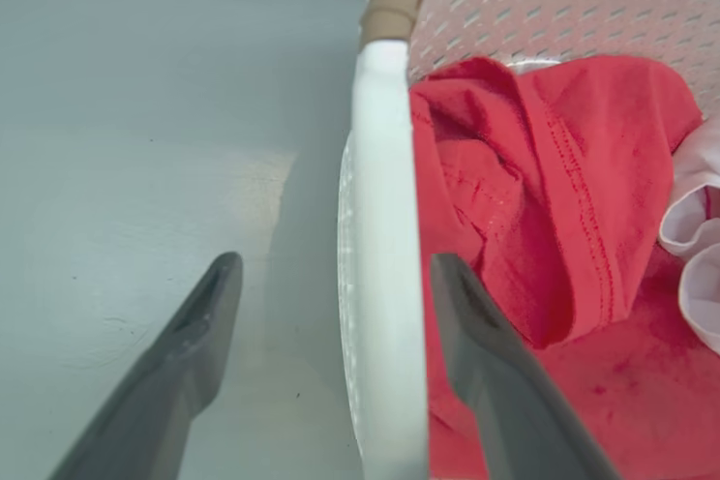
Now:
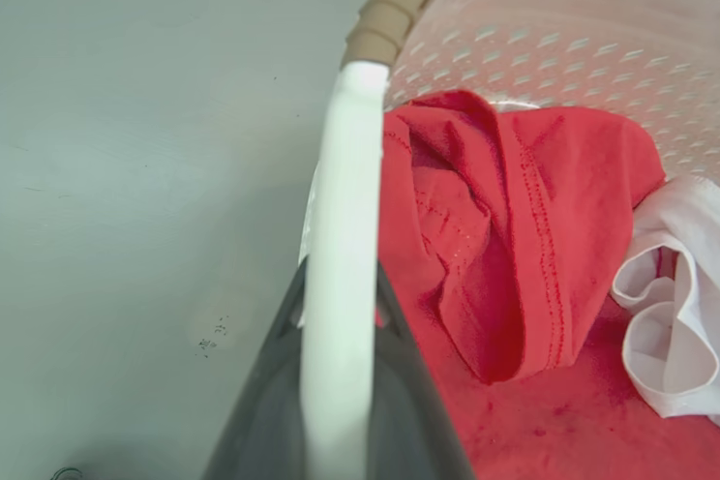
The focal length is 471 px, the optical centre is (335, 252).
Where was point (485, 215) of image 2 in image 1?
moved
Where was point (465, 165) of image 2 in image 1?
moved
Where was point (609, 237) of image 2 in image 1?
moved
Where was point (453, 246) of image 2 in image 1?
moved
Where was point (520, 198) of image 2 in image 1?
moved
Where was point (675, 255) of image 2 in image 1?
moved
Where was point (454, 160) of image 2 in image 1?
moved
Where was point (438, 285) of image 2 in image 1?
moved
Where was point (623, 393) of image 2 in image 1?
moved
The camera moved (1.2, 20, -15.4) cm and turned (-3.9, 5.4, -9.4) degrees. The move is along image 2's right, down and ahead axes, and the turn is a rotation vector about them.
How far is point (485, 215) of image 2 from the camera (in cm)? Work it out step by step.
In image 1: it moved, so can't triangulate
Depth by eye ≈ 16.7 cm
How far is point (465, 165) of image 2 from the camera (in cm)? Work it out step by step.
In image 1: it moved, so can't triangulate
Depth by eye ≈ 16.4 cm
